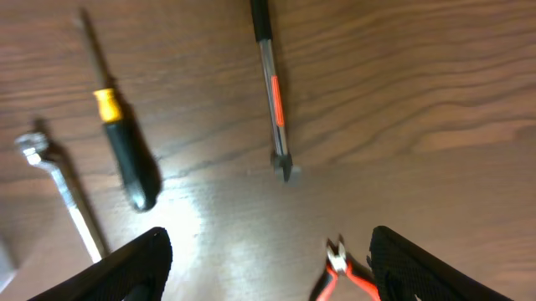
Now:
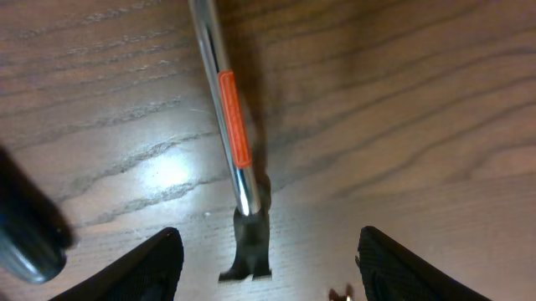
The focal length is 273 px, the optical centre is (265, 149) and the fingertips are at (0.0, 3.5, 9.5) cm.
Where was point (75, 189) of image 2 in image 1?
[169, 151]
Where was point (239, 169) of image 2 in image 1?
[278, 127]
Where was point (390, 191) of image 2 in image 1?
[362, 159]
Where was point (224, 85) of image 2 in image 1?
[273, 82]
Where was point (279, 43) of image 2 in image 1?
[297, 66]
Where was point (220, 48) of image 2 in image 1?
[272, 63]
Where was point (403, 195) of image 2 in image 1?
[370, 162]
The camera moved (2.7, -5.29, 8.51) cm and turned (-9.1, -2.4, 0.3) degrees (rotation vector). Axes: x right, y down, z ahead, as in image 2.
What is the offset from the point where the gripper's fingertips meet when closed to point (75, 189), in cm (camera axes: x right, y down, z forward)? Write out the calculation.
Same point in image 1: (169, 151)
Lens distortion: small
Corrected for the turn = (169, 151) rotated by (9.1, 2.4, -0.3) degrees = (181, 108)
Shift in x = 181 − 75 = 106 px
Pixels from centre = 181 − 265 = -84 px
Depth = (focal length × move right − pixels from centre × move ahead) / shift = (273 × 2.7 − (-84) × 8.51) / 106 = (737.1 − (-714.84)) / 106 = 1451.94 / 106 = 13.7 cm
Right of the camera ≈ -9.7 cm
Down from the camera ≈ 2.0 cm
From the fingertips = (right, down, depth) − fingertips = (-9.7, 2.0, 13.7) − (0.0, 3.5, 9.5) = (-9.7, -1.5, 4.2) cm
Between the fingers? no
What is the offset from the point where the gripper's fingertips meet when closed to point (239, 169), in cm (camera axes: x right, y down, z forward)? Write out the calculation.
Same point in image 1: (278, 127)
Lens distortion: small
Corrected for the turn = (278, 127) rotated by (9.1, 2.4, -0.3) degrees = (290, 82)
Shift in y = 82 − 169 = -87 px
Pixels from centre = 82 − 149 = -67 px
Depth = (focal length × move down − pixels from centre × move ahead) / shift = (273 × (-5.29) − (-67) × 8.51) / (-87) = (-1444.17 − (-570.17)) / (-87) = -874 / (-87) = 10.0 cm
Right of the camera = (x − centre x) × depth / focal length = (239 − 265) × 10.0 / 273 = -1.0 cm
Down from the camera = (y − centre y) × depth / focal length = (169 − 149) × 10.0 / 273 = 0.7 cm
From the fingertips = (right, down, depth) − fingertips = (-1.0, 0.7, 10.0) − (0.0, 3.5, 9.5) = (-1.0, -2.8, 0.5) cm
Between the fingers? no
